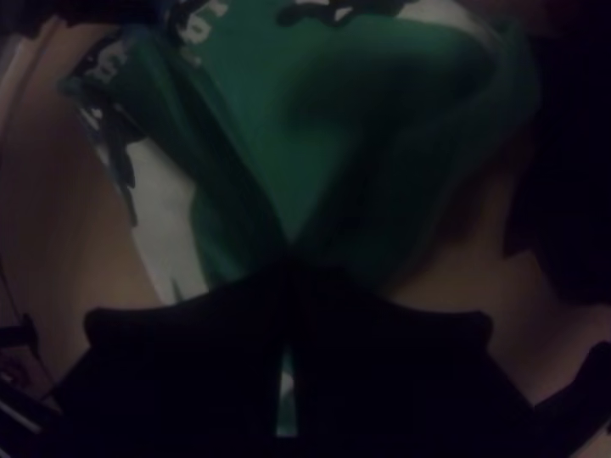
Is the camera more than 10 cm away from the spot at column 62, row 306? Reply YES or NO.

YES

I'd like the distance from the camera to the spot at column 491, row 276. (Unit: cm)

12.3 cm

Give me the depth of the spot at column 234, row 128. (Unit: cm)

14.3 cm

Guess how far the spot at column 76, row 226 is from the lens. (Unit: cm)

20.3 cm

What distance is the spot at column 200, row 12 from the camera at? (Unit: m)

0.149 m

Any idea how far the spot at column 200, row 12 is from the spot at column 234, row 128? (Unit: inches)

3.9 in

